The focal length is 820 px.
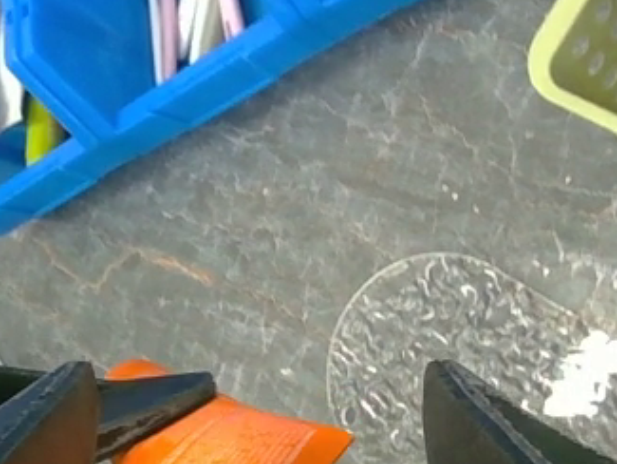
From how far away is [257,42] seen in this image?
0.435m

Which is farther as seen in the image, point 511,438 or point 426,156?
point 426,156

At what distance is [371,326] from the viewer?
1.383ft

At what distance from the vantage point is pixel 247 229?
48.6 centimetres

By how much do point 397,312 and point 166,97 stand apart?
181mm

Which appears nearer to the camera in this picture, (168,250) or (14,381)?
(14,381)

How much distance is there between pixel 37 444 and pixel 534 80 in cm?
25.0

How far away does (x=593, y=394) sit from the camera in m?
0.352

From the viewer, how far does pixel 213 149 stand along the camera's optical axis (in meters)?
0.516

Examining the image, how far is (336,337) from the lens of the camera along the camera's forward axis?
1.418 ft

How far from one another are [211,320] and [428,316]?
0.144 m

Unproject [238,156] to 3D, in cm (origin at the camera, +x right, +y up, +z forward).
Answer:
(-4.3, 4.5, 50.3)

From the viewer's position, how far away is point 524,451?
0.097 metres

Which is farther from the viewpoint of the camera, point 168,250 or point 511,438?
point 168,250

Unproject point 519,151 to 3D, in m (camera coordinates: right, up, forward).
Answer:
(0.099, 0.038, 0.397)

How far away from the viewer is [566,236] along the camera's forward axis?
374mm

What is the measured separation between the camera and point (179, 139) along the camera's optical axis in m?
0.537

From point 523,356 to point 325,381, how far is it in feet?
0.356

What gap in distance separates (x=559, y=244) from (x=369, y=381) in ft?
0.378

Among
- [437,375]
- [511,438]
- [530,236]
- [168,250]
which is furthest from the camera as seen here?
[168,250]

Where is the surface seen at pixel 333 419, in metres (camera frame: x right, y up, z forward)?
(0.013, -0.098, 0.426)

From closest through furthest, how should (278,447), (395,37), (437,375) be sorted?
(437,375), (278,447), (395,37)

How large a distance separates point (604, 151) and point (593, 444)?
0.128 meters
